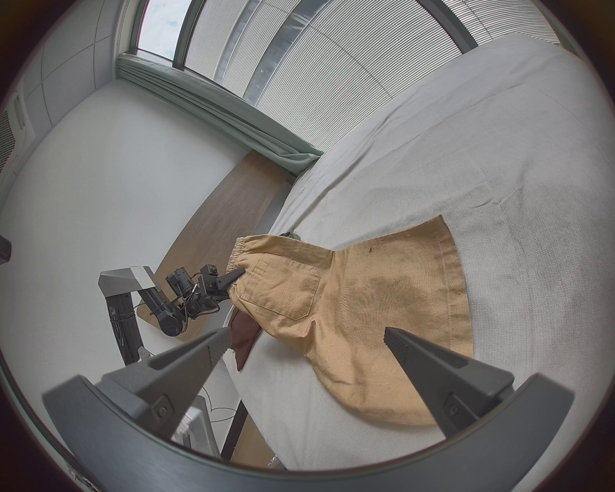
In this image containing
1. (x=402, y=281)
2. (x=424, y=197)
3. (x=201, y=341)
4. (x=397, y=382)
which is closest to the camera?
(x=201, y=341)

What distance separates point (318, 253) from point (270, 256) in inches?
3.97

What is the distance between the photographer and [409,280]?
193 mm

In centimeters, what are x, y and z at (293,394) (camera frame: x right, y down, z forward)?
(-2.5, 27.1, 24.2)

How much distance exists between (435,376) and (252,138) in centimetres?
150.6

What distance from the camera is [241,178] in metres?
1.160

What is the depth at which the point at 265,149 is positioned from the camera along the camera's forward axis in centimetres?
118.6

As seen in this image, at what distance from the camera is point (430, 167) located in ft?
0.855

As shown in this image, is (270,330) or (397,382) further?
(270,330)

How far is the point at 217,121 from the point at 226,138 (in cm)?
17.1

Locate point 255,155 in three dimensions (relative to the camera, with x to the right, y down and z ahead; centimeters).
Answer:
(-44.1, -78.1, 127.9)

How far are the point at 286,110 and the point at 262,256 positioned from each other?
1202mm

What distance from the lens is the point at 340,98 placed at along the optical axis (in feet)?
2.819

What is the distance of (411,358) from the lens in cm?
6.4

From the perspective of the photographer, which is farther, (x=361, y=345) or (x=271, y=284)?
(x=271, y=284)

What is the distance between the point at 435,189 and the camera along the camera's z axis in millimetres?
232

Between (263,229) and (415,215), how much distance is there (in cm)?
103.5

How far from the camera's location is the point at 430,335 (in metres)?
0.142

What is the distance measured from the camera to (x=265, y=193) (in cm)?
124.4

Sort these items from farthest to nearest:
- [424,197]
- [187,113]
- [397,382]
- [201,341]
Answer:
[187,113]
[424,197]
[397,382]
[201,341]

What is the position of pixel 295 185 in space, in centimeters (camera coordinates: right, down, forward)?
(-8.5, -46.4, 123.1)

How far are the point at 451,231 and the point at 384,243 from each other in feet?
0.342

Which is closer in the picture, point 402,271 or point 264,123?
point 402,271
